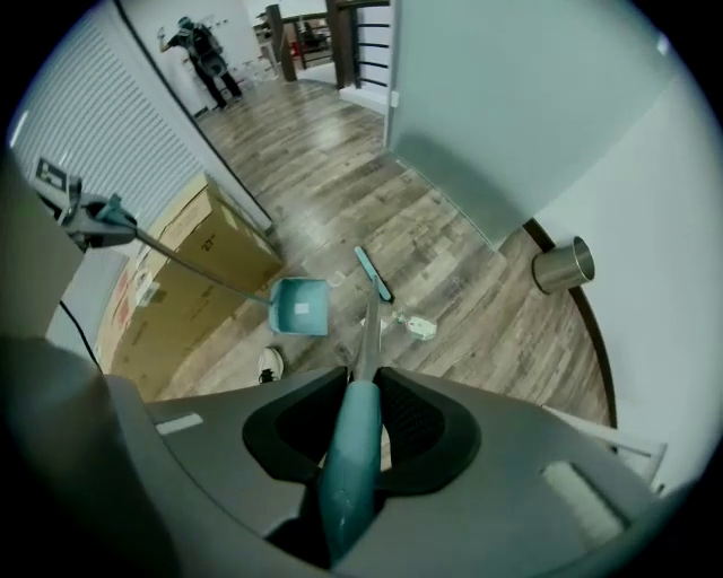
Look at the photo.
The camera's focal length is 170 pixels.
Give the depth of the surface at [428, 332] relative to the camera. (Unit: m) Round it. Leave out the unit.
0.65
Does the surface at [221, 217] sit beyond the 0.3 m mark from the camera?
Yes
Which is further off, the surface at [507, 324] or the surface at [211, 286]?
surface at [507, 324]
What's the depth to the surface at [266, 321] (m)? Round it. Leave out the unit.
0.70
